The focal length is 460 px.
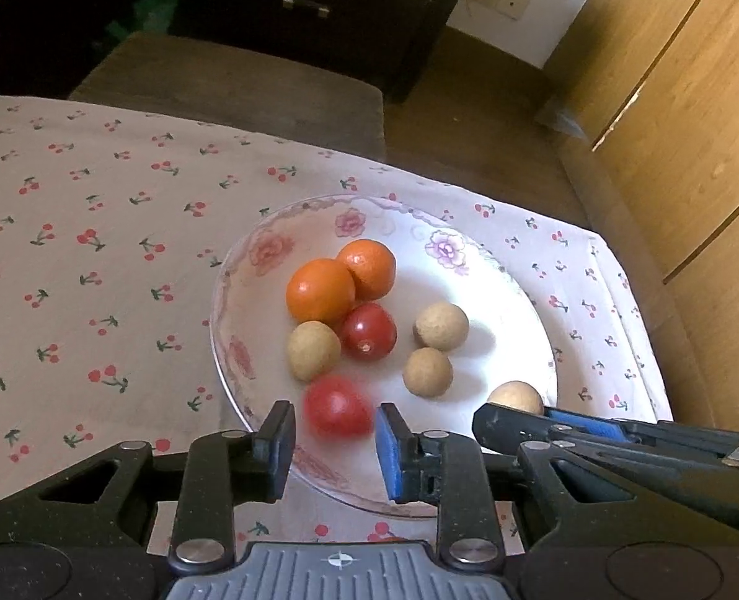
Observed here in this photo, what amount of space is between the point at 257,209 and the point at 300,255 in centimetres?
5.8

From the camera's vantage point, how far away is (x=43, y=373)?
6.86 inches

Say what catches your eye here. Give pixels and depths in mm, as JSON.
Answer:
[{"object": "orange fruit", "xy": [320, 292], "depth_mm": 225}, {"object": "red tomato", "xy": [336, 405], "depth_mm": 204}, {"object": "cherry-print tablecloth", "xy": [31, 285], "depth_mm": 195}, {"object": "white floral plate", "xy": [495, 285], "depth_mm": 284}]

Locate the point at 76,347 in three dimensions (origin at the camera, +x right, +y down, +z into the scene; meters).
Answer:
(-0.140, 0.022, 0.190)

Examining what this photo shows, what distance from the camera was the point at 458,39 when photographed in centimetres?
119.1

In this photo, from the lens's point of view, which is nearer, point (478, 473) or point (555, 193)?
point (478, 473)

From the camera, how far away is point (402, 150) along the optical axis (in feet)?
2.943

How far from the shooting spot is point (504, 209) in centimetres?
37.6

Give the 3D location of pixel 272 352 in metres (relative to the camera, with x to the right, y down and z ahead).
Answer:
(-0.046, 0.025, 0.218)

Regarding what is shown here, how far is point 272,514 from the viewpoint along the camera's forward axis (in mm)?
184

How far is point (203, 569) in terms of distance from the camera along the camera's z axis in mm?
55

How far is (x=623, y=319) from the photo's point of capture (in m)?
0.361

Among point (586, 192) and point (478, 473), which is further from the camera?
point (586, 192)

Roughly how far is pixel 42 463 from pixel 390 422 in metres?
0.150

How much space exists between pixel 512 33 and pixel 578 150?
437 millimetres

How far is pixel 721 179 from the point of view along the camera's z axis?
0.647m

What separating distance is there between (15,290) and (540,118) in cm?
139.8
